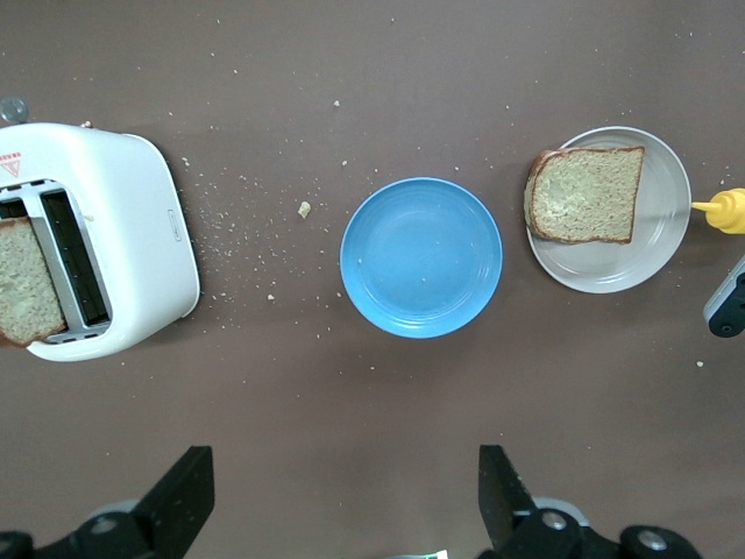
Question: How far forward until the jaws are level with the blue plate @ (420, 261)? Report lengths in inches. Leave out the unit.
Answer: 16.2

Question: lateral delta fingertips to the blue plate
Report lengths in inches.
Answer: 2.6 to the right

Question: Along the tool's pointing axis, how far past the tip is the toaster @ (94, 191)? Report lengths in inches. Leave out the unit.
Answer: 9.8

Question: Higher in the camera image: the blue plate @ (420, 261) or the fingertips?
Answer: the blue plate @ (420, 261)

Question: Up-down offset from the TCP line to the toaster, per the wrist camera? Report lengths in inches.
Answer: 4.9 up

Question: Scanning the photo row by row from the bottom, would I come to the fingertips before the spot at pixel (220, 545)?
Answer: no

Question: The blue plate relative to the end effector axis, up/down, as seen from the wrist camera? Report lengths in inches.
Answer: 2.2 up

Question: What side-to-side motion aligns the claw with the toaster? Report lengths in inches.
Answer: 9.6 to the left

